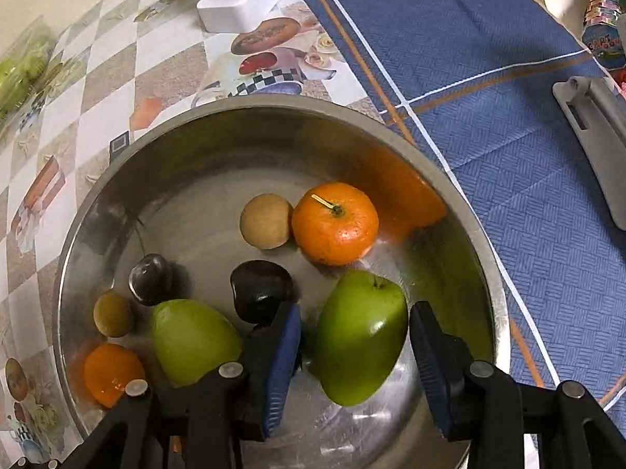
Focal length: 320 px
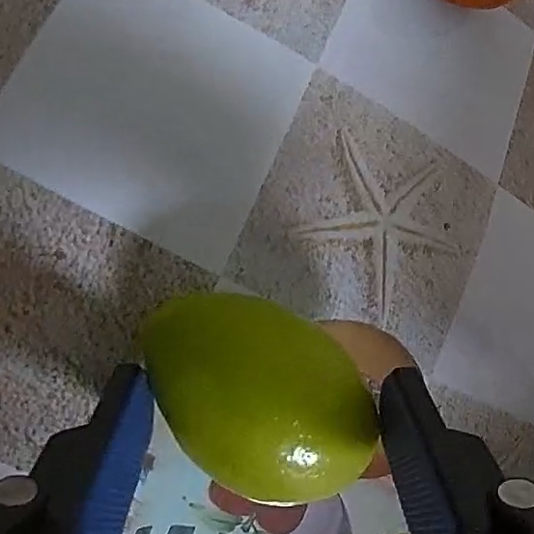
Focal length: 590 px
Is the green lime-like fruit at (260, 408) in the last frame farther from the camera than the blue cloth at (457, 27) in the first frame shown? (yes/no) no
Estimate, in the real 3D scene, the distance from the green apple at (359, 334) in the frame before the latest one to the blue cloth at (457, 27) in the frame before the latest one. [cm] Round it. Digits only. 22
